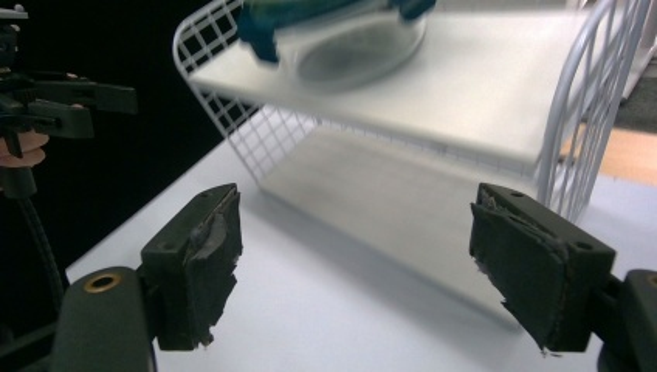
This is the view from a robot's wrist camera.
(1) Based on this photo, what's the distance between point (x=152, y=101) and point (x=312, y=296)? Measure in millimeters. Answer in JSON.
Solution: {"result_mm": 1010}
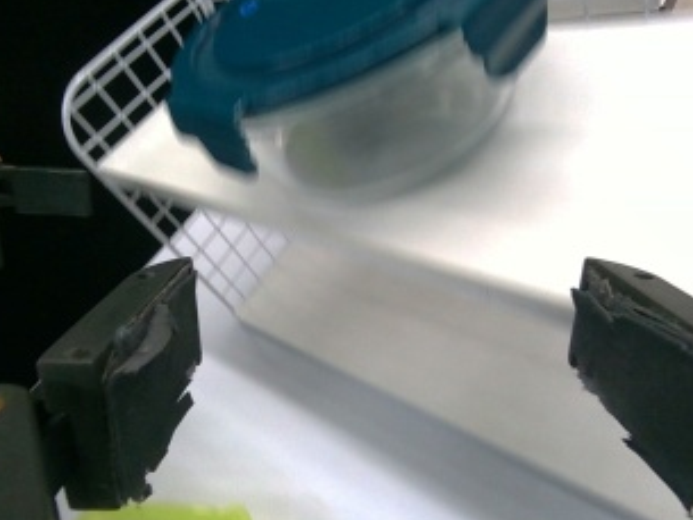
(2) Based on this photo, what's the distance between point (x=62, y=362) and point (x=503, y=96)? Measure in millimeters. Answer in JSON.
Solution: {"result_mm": 195}
